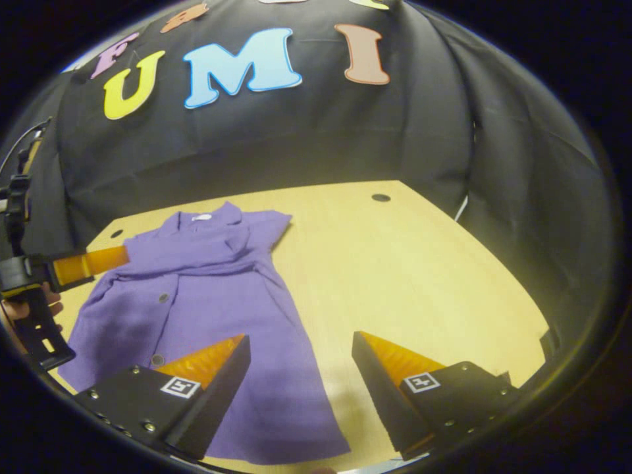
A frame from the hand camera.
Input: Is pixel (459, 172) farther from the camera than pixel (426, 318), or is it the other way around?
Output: Pixel (459, 172).
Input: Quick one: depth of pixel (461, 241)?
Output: 35.6 cm.
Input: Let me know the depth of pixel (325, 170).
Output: 61.9 cm.
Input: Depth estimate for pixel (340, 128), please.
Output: 54.2 cm.
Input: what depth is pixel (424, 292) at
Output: 26.9 cm.
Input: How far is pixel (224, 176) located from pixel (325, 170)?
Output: 31.6 cm.
